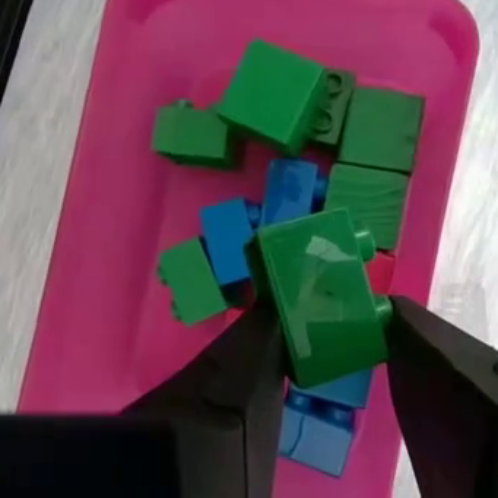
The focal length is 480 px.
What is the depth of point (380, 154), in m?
0.187
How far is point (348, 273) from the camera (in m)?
0.092
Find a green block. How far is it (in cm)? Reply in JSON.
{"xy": [324, 294], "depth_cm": 9.1}
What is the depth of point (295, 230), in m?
0.093
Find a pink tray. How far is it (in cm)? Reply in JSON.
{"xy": [114, 265], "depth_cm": 21.1}
